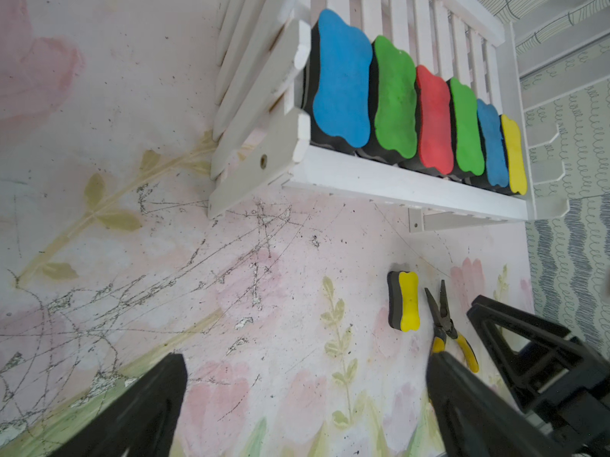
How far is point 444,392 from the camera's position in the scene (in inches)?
3.44

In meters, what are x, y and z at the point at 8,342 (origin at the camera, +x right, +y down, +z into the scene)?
(-0.194, 0.070, 0.171)

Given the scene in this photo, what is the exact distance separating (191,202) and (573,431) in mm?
348

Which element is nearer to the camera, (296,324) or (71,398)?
(71,398)

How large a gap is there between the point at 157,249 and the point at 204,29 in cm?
20.9

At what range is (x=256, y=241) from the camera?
26.2 centimetres

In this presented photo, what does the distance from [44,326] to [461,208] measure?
1.028ft

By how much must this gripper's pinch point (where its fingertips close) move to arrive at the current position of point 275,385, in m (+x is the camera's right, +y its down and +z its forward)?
(-0.030, 0.097, 0.161)

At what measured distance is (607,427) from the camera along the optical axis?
18.2 cm

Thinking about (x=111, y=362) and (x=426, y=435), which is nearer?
(x=111, y=362)

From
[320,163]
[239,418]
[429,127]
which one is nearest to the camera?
[320,163]

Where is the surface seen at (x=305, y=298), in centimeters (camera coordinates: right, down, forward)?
(0.1, 7.1, 28.4)

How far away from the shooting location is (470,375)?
0.080 meters

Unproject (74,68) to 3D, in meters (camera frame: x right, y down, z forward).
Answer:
(-0.182, -0.118, 0.201)

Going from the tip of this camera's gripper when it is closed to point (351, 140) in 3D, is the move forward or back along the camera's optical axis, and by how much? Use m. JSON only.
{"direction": "forward", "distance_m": 0.041}

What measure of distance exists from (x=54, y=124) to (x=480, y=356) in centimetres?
61.1

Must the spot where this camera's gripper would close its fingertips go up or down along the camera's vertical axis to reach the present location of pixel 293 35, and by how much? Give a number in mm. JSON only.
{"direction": "up", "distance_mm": 122}

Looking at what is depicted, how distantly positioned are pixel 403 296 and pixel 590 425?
0.174m

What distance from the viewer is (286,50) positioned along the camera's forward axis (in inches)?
4.21

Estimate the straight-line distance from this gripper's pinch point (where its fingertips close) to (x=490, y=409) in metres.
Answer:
0.056

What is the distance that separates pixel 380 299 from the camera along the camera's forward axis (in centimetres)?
33.9

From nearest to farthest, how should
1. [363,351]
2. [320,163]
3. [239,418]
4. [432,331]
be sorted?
[320,163] < [239,418] < [363,351] < [432,331]

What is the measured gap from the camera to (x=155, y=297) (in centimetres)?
21.5

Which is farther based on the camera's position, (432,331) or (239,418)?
(432,331)

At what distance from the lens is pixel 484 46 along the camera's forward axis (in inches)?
11.05

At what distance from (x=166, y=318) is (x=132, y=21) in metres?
0.246

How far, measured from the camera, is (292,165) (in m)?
0.104
